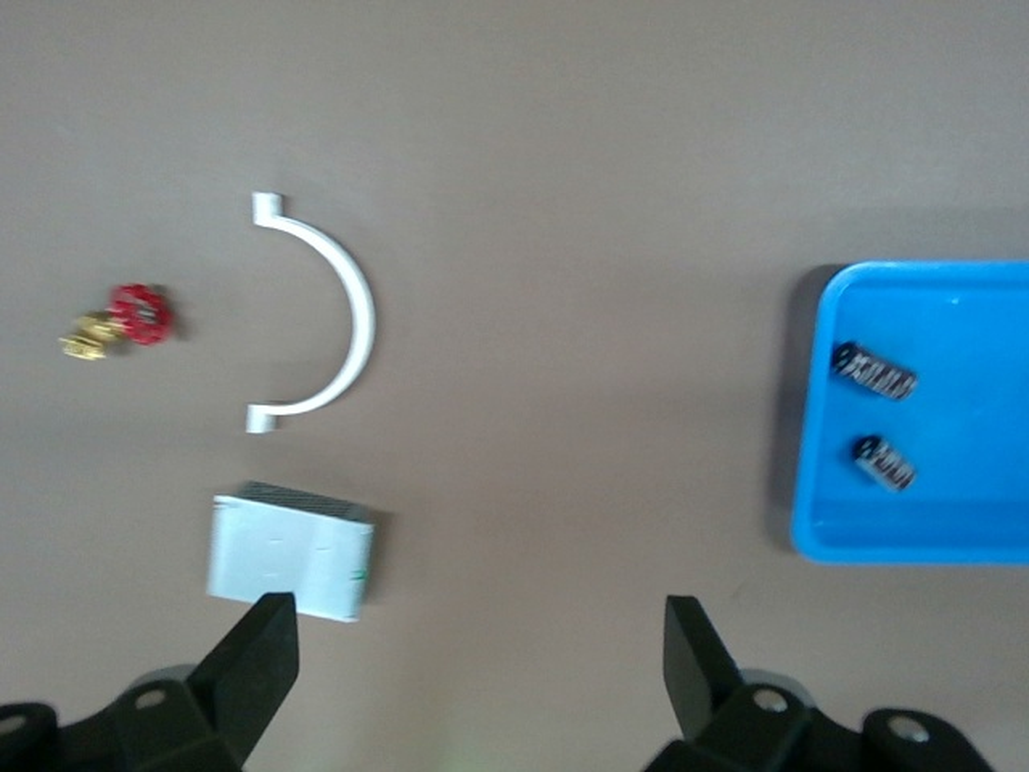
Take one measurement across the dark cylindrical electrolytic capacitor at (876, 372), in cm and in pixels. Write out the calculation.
Actual size ≈ 7.0 cm
Edge pixels: (833, 351), (912, 391)
Size in pixels = √((912 - 833)² + (391 - 351)²) = 89 px
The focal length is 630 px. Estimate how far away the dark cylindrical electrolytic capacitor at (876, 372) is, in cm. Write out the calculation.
Distance = focal length × actual size / size in pixels = 630 × 7.0 / 89 = 49.6 cm
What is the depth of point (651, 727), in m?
0.626
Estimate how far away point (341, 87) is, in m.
0.482
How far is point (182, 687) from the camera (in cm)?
11.2
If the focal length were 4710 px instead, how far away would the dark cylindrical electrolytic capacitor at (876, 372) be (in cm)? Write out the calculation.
Distance = focal length × actual size / size in pixels = 4710 × 7.0 / 89 = 370.4 cm
